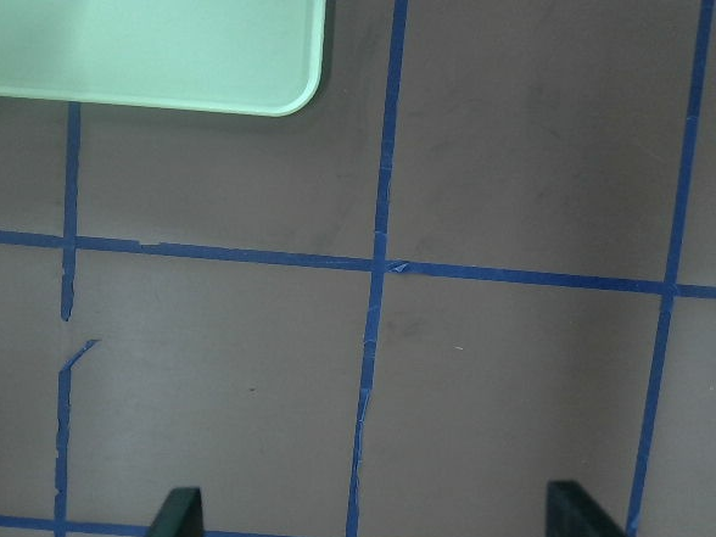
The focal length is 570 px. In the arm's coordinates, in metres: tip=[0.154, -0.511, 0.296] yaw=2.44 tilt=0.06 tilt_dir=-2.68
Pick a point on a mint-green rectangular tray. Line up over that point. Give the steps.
Mint-green rectangular tray: pixel (213, 55)
Going straight down, the gripper lands at: (339, 347)
Error right in the image: about -0.089 m
Error up in the image: about 0.226 m
Image right, in the arm's axes = (cos(yaw), sin(yaw)) = (cos(2.44), sin(2.44)) = (-0.764, 0.645)
Image up, in the arm's axes = (-sin(yaw), cos(yaw)) = (-0.645, -0.764)
Move = error right * image right + error up * image up = -0.089 * (-0.764, 0.645) + 0.226 * (-0.645, -0.764) = (-0.078, -0.230) m
New position = tip + move = (0.154, -0.511) + (-0.078, -0.230) = (0.076, -0.741) m
Length of the move = sqrt((-0.078)^2 + (-0.230)^2) = 0.243 m
Lined up already (within 0.02 m)? 0.243 >= 0.02, so no
